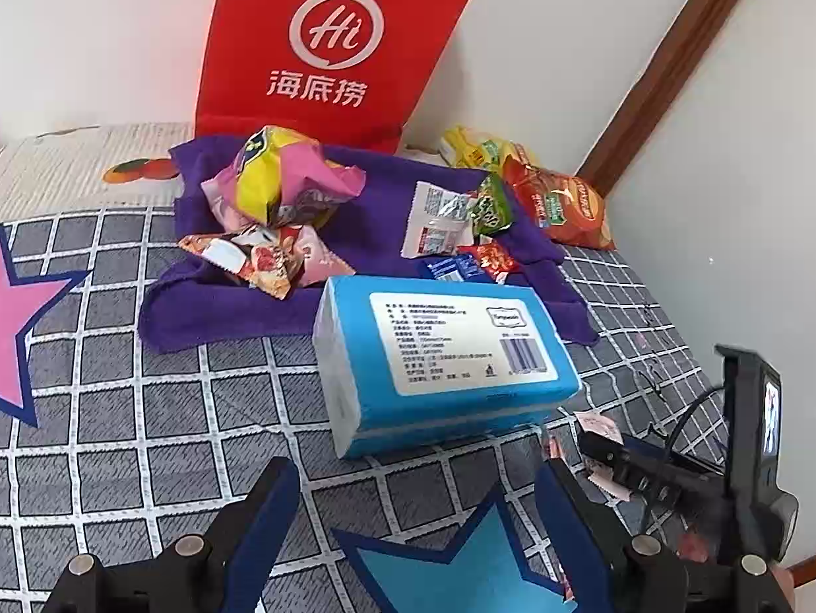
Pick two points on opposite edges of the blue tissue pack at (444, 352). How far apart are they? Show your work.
Real size ≈ 9.6 cm
Edge pixels: (432, 280), (459, 436)
Size in pixels = √((459 - 432)² + (436 - 280)²) = 158 px
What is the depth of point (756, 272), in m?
0.47
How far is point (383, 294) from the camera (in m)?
0.22
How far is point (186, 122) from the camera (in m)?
0.36
